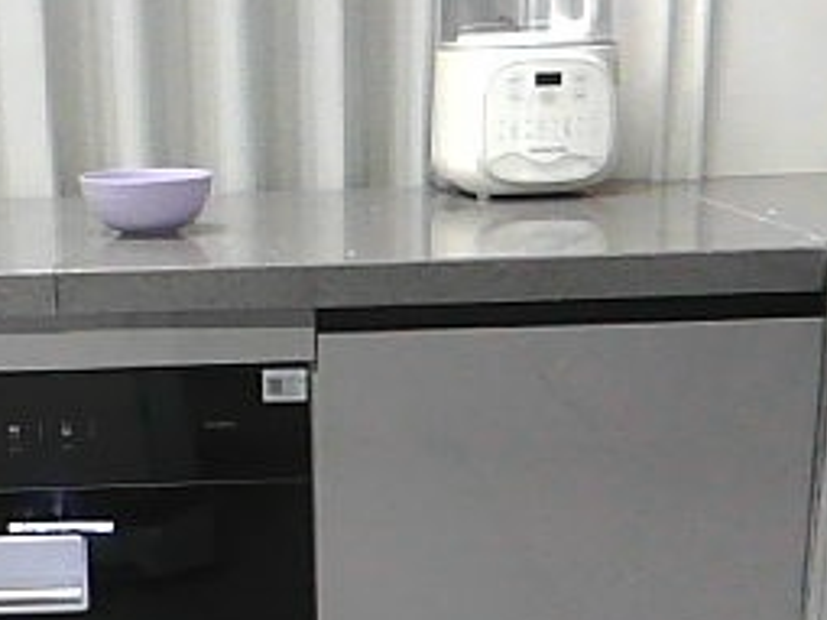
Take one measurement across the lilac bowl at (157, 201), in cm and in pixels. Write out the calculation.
Real size ≈ 12.4 cm
Endpoints: (85, 201), (205, 201)
Apparent size = 205 − 85 = 120 px
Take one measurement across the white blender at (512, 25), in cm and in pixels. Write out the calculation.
Real size ≈ 19.5 cm
Endpoints: (439, 25), (611, 25)
Apparent size = 611 − 439 = 172 px
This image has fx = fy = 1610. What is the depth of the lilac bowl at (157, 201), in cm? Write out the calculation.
Depth = focal length × real size ÷ apparent size = 1610 × 12.4 ÷ 120 = 166.4 cm
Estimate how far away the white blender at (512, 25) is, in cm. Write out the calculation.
Depth = focal length × real size ÷ apparent size = 1610 × 19.5 ÷ 172 = 182.5 cm
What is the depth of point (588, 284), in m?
1.41
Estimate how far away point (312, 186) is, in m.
1.97
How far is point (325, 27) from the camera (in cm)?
189.9
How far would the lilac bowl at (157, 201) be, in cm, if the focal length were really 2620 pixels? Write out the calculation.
Depth = focal length × real size ÷ apparent size = 2620 × 12.4 ÷ 120 = 270.7 cm
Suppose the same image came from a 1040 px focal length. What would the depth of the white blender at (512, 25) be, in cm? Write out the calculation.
Depth = focal length × real size ÷ apparent size = 1040 × 19.5 ÷ 172 = 117.9 cm
